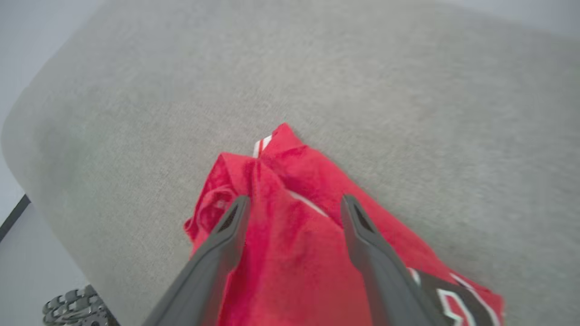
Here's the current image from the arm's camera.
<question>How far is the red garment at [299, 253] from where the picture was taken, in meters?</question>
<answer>Around 0.146m</answer>
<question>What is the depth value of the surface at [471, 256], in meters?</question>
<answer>Around 0.152m</answer>
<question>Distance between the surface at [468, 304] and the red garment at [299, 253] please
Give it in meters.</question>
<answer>Around 0.093m</answer>
